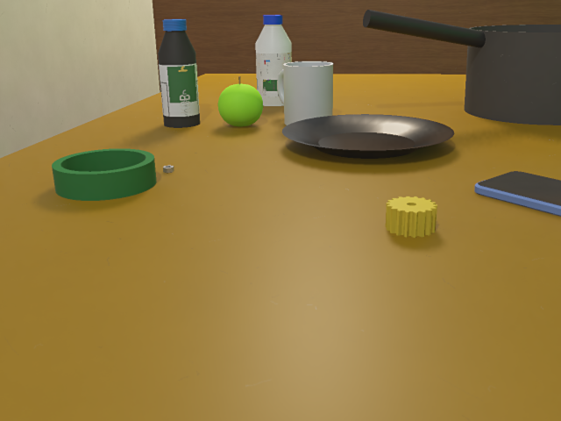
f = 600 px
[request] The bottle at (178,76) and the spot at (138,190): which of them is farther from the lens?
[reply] the bottle at (178,76)
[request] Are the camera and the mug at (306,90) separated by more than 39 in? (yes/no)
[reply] no
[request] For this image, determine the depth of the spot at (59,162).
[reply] 22 in
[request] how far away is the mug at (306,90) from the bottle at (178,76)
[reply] 7 in
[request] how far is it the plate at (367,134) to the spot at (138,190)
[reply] 12 in
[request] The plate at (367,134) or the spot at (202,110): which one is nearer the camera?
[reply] the plate at (367,134)
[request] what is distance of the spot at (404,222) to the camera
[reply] 17 in
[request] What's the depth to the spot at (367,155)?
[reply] 25 in
